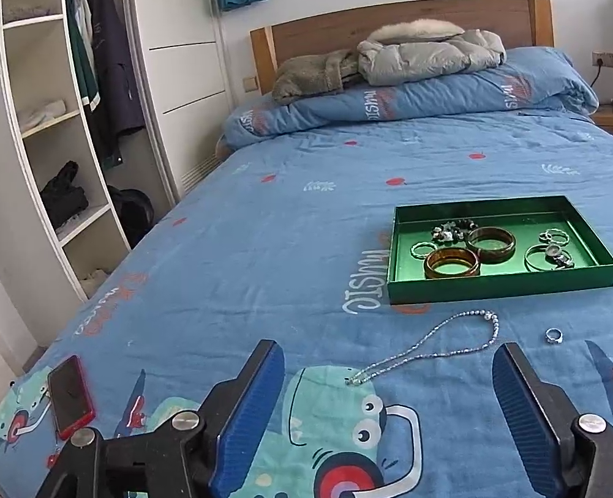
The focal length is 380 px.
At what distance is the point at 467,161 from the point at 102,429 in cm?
91.4

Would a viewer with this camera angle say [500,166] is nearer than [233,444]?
No

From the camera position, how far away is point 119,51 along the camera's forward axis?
124.6cm

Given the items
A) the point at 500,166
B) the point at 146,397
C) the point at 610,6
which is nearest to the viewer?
the point at 146,397

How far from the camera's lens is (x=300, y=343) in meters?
0.443

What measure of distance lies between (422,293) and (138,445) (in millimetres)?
403

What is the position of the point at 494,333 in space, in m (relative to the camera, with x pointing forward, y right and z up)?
(0.364, 0.200, -0.093)

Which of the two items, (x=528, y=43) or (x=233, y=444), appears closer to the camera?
(x=233, y=444)

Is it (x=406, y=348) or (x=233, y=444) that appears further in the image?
(x=406, y=348)

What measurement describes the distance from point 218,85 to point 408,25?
1.079 metres

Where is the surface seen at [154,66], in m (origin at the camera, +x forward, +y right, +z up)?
(1.404, -0.697, 0.762)

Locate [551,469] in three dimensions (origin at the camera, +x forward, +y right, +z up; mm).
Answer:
(57, 49, -48)

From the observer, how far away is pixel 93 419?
42.3 cm

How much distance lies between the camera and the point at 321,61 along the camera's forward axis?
144.3 cm

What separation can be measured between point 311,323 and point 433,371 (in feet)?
0.558

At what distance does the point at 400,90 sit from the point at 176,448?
4.822 ft

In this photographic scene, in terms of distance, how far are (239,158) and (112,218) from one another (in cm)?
54.7

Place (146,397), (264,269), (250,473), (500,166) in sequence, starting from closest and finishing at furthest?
1. (250,473)
2. (146,397)
3. (264,269)
4. (500,166)

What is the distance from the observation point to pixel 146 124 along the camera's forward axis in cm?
146.8

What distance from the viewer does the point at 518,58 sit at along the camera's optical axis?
126.9 centimetres

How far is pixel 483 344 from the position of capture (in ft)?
1.181

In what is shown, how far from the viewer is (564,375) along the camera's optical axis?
11.37 inches

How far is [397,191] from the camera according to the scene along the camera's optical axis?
0.756 m
